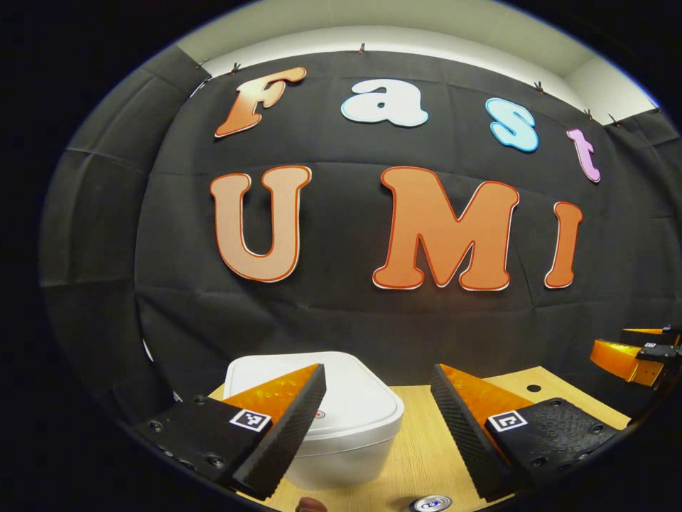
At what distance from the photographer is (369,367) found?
2.006ft

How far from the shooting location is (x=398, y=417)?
202 millimetres

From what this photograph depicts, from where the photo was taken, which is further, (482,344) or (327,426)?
(482,344)

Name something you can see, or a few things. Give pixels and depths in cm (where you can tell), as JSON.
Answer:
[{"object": "white desktop bin", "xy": [337, 426], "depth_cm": 18.8}, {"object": "pop can", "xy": [432, 503]}, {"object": "wooden table", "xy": [419, 455]}]

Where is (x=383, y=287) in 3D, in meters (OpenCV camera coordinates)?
(0.101, 0.087, 0.538)

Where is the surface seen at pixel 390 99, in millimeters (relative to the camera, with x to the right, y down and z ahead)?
(115, -509, 493)

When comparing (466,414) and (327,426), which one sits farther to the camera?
(327,426)

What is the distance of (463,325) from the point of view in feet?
1.799

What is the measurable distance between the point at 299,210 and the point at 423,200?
11.67 inches

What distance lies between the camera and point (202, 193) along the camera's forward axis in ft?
1.842

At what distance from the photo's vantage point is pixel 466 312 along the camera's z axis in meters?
0.537

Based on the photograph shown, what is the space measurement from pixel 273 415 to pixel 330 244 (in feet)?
1.557

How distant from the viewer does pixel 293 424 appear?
0.078 metres

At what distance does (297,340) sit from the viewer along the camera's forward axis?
0.618 m

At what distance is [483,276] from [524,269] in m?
0.159

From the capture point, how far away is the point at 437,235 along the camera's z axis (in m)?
0.507

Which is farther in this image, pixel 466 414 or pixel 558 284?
pixel 558 284

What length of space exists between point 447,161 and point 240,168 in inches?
21.73
